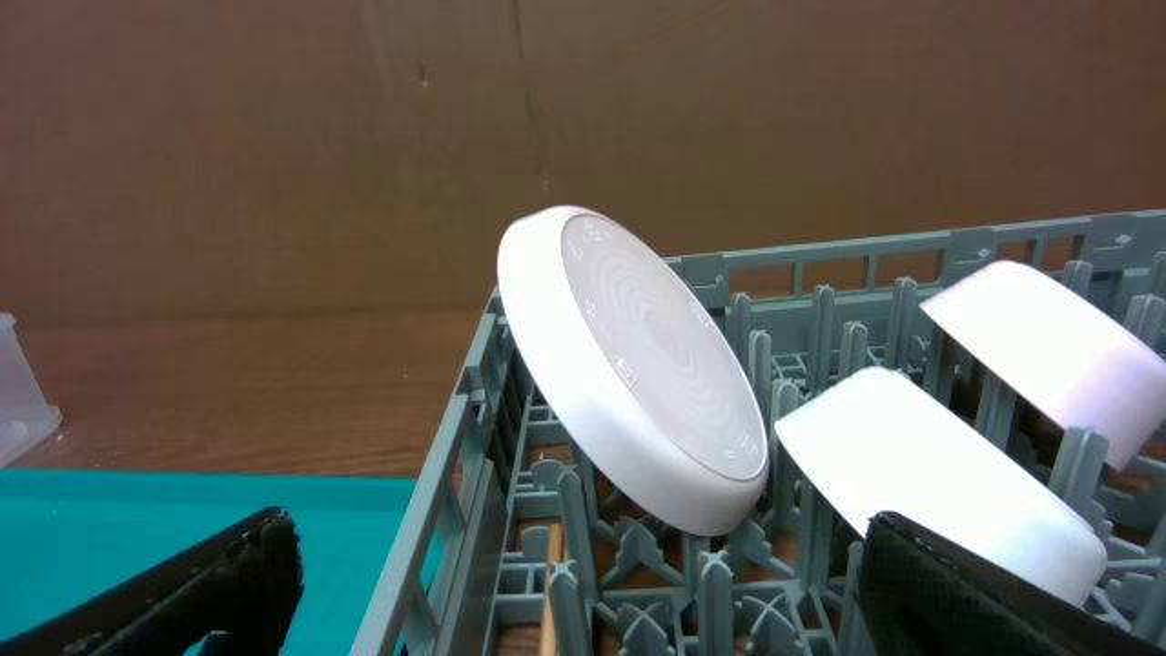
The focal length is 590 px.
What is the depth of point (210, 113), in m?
0.614
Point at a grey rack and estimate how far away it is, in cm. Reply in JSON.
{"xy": [815, 334], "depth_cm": 41.6}
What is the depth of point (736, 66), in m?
0.529
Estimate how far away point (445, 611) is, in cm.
23.0
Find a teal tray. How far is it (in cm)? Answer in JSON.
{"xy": [95, 525], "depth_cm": 39.5}
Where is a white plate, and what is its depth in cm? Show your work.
Pixel: (638, 374)
Opposite edges: (533, 215), (737, 521)
Apparent span = sqrt((737 - 533)**2 + (521 - 215)**2) = 368 px
Physical span ~ 16.3 cm
Distance = focal length * physical span / apparent span = 590 * 16.3 / 368 = 26.1 cm
